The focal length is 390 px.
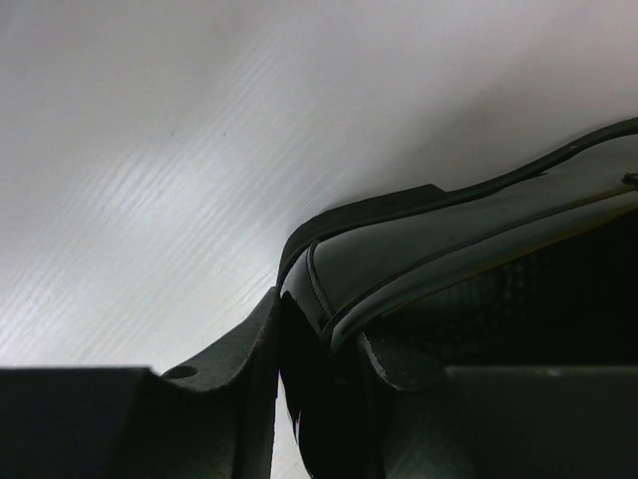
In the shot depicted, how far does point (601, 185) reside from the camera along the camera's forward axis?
18.7 cm

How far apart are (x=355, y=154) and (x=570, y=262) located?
0.12 metres

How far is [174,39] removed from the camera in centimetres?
17.7

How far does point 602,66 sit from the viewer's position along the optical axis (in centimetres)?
18.2

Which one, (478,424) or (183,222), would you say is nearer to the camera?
(478,424)

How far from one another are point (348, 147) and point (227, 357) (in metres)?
0.14

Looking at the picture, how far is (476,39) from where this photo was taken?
17.8cm

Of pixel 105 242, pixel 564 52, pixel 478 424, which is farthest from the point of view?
pixel 105 242

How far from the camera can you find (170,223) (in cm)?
20.6

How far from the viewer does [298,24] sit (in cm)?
17.5

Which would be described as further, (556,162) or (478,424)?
(556,162)

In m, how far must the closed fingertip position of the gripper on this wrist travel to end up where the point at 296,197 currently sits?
0.07

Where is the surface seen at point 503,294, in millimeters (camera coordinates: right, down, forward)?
(96, 28, 198)

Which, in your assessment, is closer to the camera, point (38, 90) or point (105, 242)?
point (38, 90)

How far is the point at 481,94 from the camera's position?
0.609ft

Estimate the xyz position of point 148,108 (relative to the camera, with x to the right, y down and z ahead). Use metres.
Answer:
(-0.082, -0.064, 0.187)

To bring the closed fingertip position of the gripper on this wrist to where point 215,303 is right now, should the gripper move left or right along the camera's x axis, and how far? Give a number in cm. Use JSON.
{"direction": "left", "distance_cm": 5.6}

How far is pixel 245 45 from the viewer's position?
0.18 meters

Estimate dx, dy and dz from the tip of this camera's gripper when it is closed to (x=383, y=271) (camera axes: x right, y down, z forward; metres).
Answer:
(0.036, -0.005, 0.049)

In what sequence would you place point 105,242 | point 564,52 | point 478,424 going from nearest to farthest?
1. point 478,424
2. point 564,52
3. point 105,242

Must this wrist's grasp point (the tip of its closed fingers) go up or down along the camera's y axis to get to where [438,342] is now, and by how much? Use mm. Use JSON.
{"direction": "down", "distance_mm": 32}

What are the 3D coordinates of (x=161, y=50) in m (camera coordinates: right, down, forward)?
(-0.072, -0.088, 0.178)

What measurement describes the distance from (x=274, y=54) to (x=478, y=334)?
0.565 feet

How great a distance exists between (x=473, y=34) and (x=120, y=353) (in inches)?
10.12

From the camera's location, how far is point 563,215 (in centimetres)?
18.9

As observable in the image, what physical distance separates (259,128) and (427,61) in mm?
85

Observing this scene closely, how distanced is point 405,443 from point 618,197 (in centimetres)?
21.2
